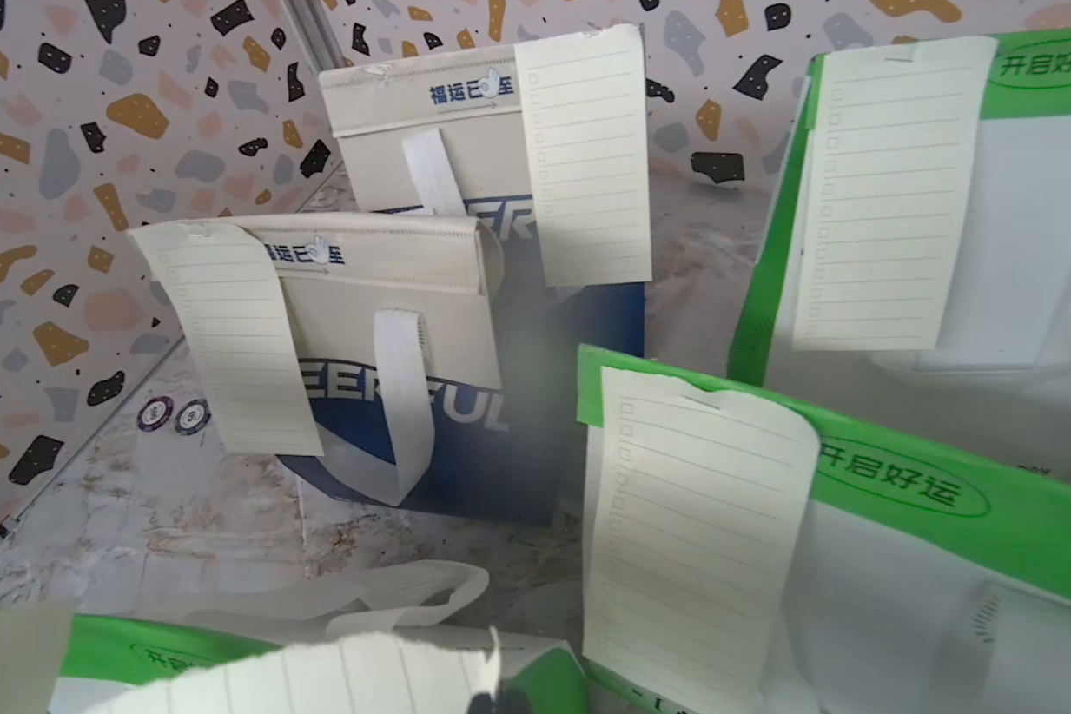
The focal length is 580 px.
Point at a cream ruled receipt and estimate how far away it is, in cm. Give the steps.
Location: (890, 156)
Edge pixels: (805, 178), (966, 205)
Span in pixels = sqrt((966 - 805)^2 + (205 - 178)^2) = 163 px
Physical span ≈ 7.5 cm
Depth = focal length * physical span / span in pixels = 580 * 7.5 / 163 = 26.7 cm
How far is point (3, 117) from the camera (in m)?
0.55
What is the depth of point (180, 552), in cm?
52.3
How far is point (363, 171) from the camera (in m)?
0.39
